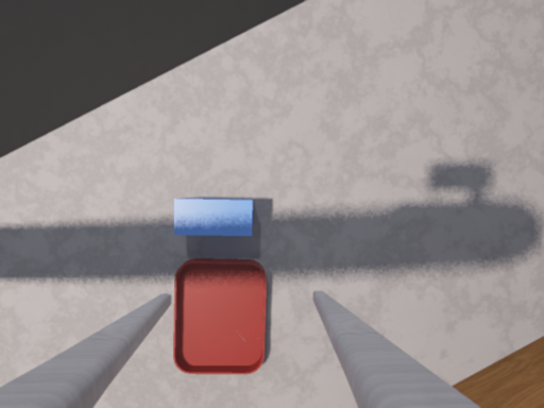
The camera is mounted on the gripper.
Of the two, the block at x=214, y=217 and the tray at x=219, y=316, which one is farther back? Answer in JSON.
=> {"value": "tray"}
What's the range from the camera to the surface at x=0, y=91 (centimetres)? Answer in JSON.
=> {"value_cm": 127.0}
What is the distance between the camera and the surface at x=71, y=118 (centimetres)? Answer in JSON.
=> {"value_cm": 128.6}
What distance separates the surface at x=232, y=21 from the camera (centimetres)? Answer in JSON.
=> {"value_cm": 129.7}
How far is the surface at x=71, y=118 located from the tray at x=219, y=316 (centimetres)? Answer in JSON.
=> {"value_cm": 124.7}
